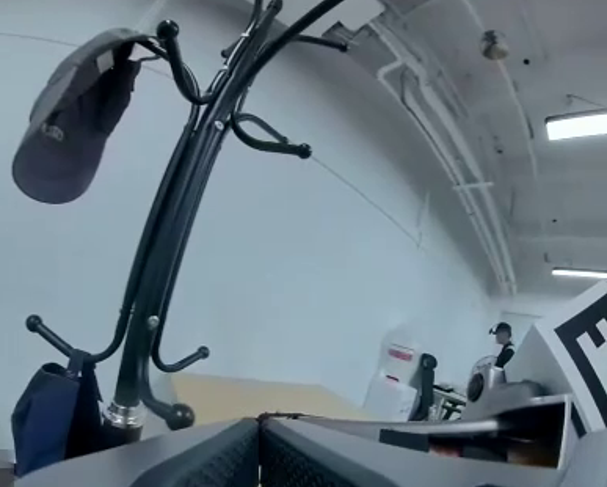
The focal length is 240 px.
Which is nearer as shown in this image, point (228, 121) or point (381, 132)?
point (228, 121)

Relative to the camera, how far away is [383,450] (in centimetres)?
6.2

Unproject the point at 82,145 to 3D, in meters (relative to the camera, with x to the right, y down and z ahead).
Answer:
(-0.317, -0.171, 0.268)

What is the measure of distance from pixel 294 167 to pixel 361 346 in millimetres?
1414

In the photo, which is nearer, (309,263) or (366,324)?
(309,263)

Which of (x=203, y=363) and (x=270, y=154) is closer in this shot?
(x=203, y=363)

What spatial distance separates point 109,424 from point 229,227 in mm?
1080

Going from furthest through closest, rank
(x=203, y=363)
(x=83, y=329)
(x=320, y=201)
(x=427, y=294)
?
(x=427, y=294) > (x=320, y=201) > (x=203, y=363) > (x=83, y=329)

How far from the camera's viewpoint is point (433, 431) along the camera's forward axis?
6.8cm

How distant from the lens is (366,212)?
1.927 metres

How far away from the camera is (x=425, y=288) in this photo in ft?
8.480

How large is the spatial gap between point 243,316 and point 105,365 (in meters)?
0.722

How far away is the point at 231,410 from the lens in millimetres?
764

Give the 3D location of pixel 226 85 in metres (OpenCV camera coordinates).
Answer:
(-0.092, -0.216, 0.295)

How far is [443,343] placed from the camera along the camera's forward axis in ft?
9.706

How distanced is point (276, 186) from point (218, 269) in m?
0.597

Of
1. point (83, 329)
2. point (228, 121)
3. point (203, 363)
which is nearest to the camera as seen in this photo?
point (228, 121)

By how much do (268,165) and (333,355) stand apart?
52.32 inches

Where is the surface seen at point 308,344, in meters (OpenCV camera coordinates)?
(0.045, 0.646, 1.443)

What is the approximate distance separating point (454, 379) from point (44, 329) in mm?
4908

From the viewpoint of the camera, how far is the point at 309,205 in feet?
5.083

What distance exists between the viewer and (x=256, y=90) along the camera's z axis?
139.1cm

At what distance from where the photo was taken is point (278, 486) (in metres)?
0.066
